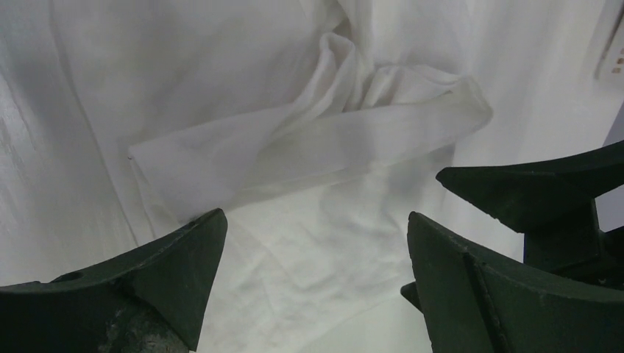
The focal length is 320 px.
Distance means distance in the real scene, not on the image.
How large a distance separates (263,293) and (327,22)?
0.169 meters

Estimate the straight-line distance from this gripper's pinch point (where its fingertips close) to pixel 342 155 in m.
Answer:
0.051

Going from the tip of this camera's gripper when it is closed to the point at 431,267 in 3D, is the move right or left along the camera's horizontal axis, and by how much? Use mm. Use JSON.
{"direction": "right", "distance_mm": 43}

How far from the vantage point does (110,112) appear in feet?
0.430

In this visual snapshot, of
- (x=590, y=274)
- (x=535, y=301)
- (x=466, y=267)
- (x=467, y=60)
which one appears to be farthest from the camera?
(x=467, y=60)

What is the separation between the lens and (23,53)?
4.34 inches

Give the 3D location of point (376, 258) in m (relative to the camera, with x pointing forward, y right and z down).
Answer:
(0.255, 0.047, 0.064)

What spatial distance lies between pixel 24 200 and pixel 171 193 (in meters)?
0.058

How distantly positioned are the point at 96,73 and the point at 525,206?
0.255 metres

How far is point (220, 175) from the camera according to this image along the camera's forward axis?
14.2 centimetres

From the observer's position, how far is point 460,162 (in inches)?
11.74

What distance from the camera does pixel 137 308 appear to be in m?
0.076

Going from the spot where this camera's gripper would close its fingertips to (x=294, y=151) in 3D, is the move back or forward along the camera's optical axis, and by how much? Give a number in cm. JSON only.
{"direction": "forward", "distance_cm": 2.4}

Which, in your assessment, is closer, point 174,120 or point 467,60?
point 174,120

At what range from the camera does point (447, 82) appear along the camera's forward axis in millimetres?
206

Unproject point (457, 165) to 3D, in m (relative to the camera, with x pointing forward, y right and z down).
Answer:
(0.298, 0.131, -0.013)

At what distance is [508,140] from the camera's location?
33.9 cm

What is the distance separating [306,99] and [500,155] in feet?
0.881

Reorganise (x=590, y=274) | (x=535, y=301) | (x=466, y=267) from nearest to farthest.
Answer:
1. (x=535, y=301)
2. (x=466, y=267)
3. (x=590, y=274)

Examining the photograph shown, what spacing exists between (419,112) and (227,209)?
0.428ft

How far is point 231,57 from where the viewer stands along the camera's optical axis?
149 millimetres

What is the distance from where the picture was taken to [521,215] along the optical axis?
22.2cm

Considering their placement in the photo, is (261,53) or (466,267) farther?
(261,53)

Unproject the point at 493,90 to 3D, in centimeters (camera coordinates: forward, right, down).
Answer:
(28.3, 15.8, -8.0)

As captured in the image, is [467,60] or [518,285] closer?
[518,285]

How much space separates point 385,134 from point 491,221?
28.3cm

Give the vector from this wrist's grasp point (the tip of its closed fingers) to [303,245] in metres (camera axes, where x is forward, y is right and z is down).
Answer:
(0.067, -0.008, 0.028)
